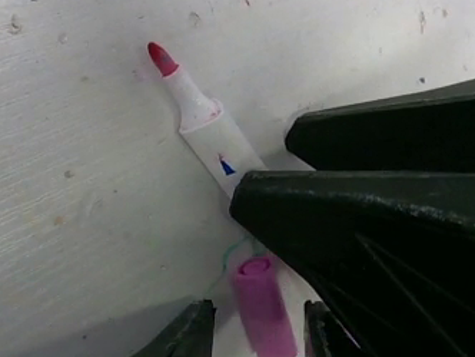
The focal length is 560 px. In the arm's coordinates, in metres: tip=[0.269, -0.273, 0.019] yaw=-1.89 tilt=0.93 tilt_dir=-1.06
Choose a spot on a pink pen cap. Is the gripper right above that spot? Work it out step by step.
Pink pen cap: at (261, 307)
Spot straight below the gripper: (242, 300)
Error right in the picture: about 0.005 m
Error up in the picture: about -0.003 m
Picture right, in the arm's axes = (cos(yaw), sin(yaw)) = (cos(-1.89), sin(-1.89)) = (-0.314, -0.949)
Picture up, in the arm's axes = (-sin(yaw), cos(yaw)) = (0.949, -0.314)
Move = error right * picture right + error up * picture up = 0.005 * (-0.314, -0.949) + (-0.003) * (0.949, -0.314) = (-0.004, -0.004) m
New position = tip + move = (0.269, -0.273) + (-0.004, -0.004) = (0.265, -0.277) m
Distance to move = sqrt((-0.004)^2 + (-0.004)^2) = 0.006 m
Lined up (within 0.02 m)? 0.006 < 0.02, so yes
